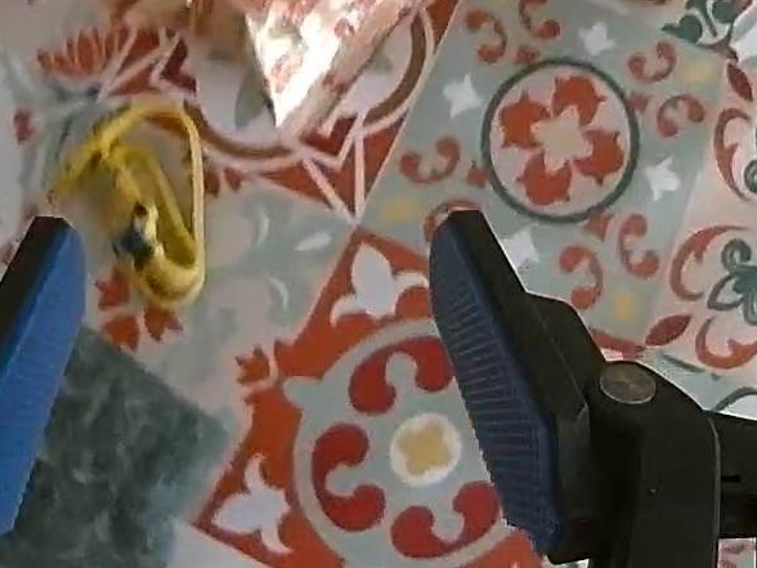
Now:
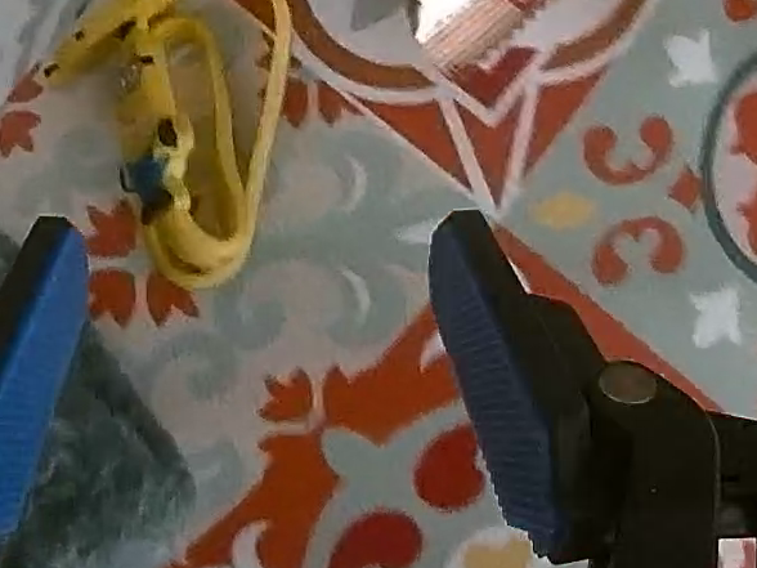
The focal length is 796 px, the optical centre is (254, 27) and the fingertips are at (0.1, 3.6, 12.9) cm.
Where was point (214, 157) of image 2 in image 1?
[171, 224]
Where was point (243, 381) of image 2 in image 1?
[222, 364]
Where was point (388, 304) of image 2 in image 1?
[300, 292]
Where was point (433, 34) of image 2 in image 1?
[285, 120]
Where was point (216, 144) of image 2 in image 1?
[170, 216]
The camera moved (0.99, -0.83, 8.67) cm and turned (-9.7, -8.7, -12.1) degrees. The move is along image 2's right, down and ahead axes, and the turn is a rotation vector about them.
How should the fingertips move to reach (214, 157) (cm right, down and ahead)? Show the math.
Match in image 1: (171, 224)
Lens distortion: small
With the camera's turn undone = (171, 224) rotated by (9.7, 8.7, 12.1) degrees = (268, 77)
Parallax in y = 77 − 157 = -80 px
Pixels from centre = 77 − 27 = 50 px
Depth = (focal length × move down − pixels from centre × move ahead) / parallax = (796 × (-0.83) − 50 × 8.67) / (-80) = (-660.68 − 433.5) / (-80) = -1094.18 / (-80) = 13.7 cm
Right of the camera = (x − centre x) × depth / focal length = (214 − 254) × 13.7 / 796 = -0.7 cm
Down from the camera = (y − centre y) × depth / focal length = (157 − 27) × 13.7 / 796 = 2.2 cm
From the fingertips = (right, down, depth) − fingertips = (-0.7, 2.2, 13.7) − (0.1, 3.6, 12.9) = (-0.8, -1.4, 0.8) cm
Between the fingers? maybe
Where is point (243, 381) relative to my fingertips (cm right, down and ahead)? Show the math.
Match in image 1: (222, 364)
Lens distortion: large, but it has little effect on this depth
With the camera's turn undone = (222, 364) rotated by (9.7, 8.7, 12.1) degrees = (288, 214)
Parallax in y = 214 − 381 = -167 px
Pixels from centre = 214 − 27 = 187 px
Depth = (focal length × move down − pixels from centre × move ahead) / parallax = (796 × (-0.83) − 187 × 8.67) / (-167) = (-660.68 − 1621.29) / (-167) = -2281.97 / (-167) = 13.7 cm
Right of the camera ≈ -0.2 cm
Down from the camera ≈ 6.6 cm
From the fingertips = (right, down, depth) − fingertips = (-0.2, 6.6, 13.7) − (0.1, 3.6, 12.9) = (-0.3, 3.0, 0.8) cm
Between the fingers? no
